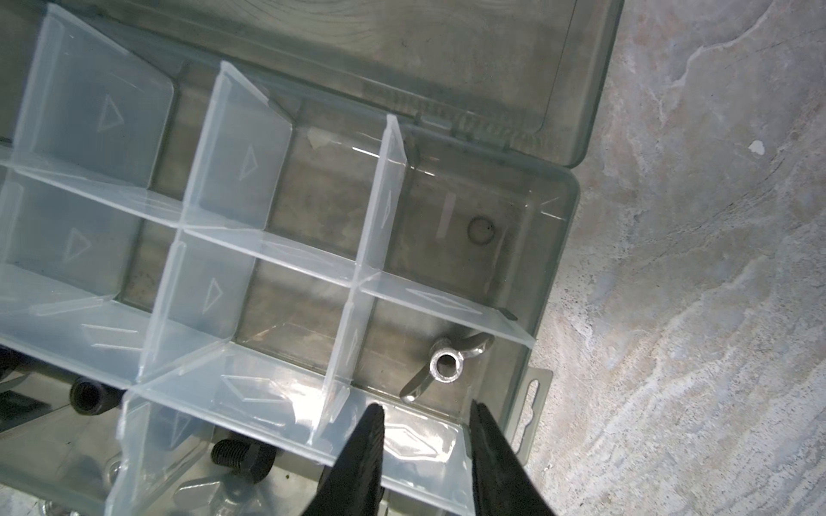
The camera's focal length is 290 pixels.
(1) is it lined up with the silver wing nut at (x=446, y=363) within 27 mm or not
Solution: Nope.
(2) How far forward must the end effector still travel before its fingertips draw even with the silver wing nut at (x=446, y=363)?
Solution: 56 mm.
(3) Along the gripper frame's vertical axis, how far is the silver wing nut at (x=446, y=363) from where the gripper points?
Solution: Down by 35 mm.
